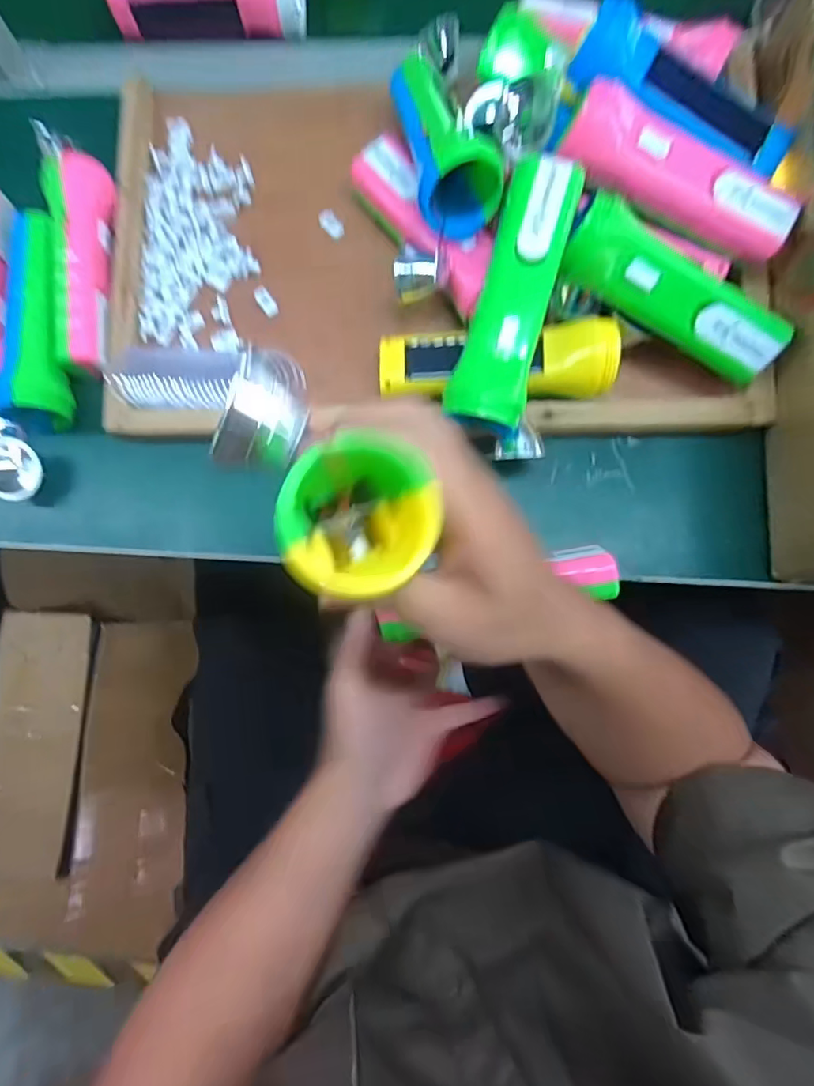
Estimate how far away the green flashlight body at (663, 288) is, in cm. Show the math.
Endpoints: (574, 222), (770, 366)
True size ~ 15.7 cm
Apparent size = sqrt((770 - 574)**2 + (366 - 222)**2) = 243 px
Focal length ~ 520 px
Depth = focal length * true size / apparent size = 520 * 15.7 / 243 = 33.6 cm
